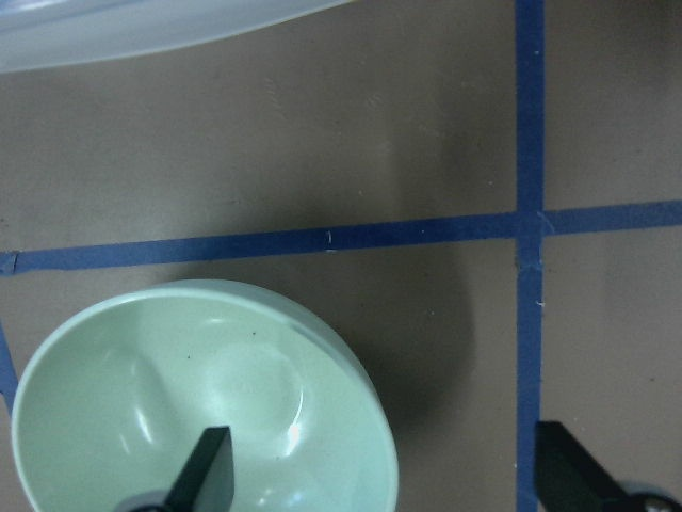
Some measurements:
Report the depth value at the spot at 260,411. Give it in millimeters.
About 224 millimetres
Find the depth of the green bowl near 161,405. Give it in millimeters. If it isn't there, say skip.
About 225 millimetres
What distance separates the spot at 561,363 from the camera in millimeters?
About 209 millimetres
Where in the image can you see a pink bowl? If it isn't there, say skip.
skip
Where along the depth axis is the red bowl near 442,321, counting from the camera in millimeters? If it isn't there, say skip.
skip
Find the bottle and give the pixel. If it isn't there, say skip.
skip
